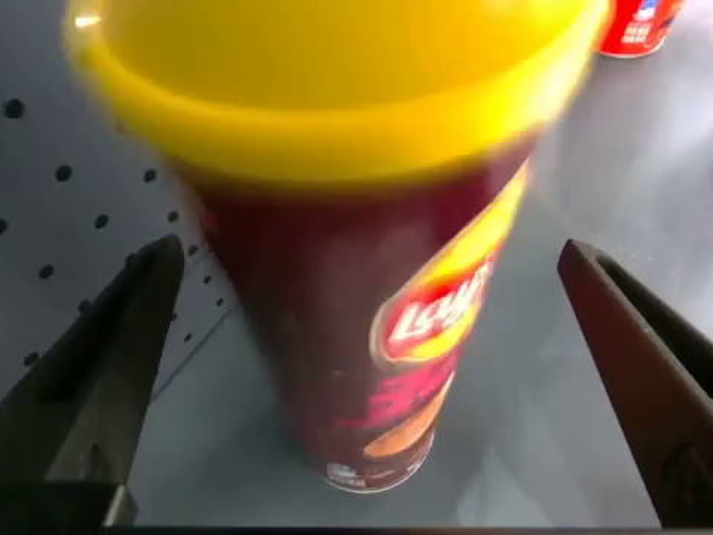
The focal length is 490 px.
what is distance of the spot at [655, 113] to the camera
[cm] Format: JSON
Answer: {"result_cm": 35}
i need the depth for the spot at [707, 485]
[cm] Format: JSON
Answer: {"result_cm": 8}
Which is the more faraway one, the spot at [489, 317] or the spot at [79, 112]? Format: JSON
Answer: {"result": "spot at [489, 317]"}
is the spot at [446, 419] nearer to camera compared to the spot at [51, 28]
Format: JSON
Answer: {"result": false}
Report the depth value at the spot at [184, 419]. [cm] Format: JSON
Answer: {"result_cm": 24}
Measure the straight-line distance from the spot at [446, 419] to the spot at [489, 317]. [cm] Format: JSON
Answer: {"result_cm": 6}
